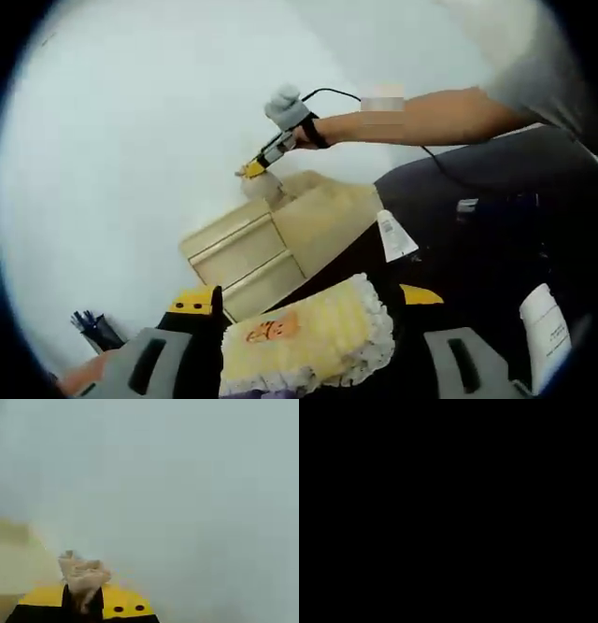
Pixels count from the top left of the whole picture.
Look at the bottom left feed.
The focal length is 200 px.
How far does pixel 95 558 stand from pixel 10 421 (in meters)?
0.442

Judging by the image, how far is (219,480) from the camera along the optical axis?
140 mm

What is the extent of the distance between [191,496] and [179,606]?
8.0 centimetres

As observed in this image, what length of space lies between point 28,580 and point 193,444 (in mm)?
189

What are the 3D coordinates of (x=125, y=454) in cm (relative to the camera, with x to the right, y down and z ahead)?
(-2.1, -5.3, 18.5)

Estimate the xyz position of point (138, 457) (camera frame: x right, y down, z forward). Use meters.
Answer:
(-0.009, -0.048, 0.177)

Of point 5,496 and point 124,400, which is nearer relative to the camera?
point 124,400

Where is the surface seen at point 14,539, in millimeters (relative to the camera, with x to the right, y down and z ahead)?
(-157, 39, 203)

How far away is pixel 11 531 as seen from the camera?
210 millimetres

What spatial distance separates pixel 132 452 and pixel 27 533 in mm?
174

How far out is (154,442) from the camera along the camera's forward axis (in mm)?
171

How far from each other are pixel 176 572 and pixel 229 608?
49 mm

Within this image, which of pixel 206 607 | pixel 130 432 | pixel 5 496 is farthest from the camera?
pixel 5 496

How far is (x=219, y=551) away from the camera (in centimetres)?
13.3

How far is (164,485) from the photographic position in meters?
0.161

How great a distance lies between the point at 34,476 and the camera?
0.268 meters

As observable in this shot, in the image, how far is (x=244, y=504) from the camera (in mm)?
129

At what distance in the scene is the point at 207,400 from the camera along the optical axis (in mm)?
148

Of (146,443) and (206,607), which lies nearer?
(206,607)

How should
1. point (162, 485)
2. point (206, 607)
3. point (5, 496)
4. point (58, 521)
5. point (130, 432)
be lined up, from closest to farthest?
point (206, 607)
point (162, 485)
point (130, 432)
point (58, 521)
point (5, 496)

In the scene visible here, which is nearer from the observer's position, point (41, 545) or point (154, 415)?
point (154, 415)

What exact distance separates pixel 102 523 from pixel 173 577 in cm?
8.5

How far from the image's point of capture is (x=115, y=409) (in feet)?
0.658
